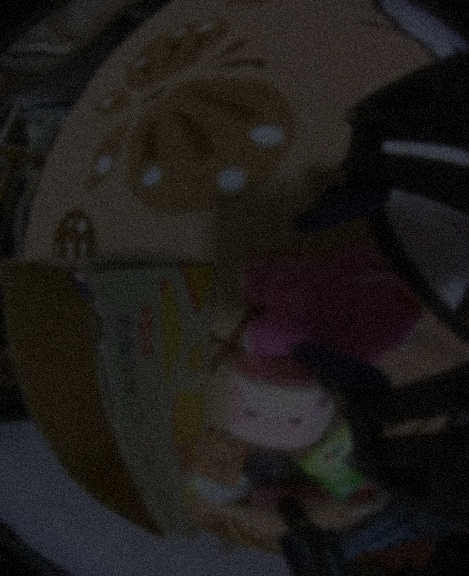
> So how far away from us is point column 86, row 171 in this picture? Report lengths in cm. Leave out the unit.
19.5
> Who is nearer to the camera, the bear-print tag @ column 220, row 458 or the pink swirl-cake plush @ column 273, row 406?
pink swirl-cake plush
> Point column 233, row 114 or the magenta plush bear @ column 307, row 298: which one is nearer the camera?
magenta plush bear @ column 307, row 298
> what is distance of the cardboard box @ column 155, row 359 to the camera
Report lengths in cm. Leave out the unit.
9.6
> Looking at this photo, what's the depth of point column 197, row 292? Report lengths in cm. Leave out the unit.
13.9
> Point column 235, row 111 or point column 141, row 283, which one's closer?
point column 141, row 283
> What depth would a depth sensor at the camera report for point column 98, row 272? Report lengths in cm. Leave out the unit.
6.3
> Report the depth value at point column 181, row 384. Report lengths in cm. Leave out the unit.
12.3
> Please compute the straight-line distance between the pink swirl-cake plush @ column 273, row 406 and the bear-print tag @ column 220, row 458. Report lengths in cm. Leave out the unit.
10.5
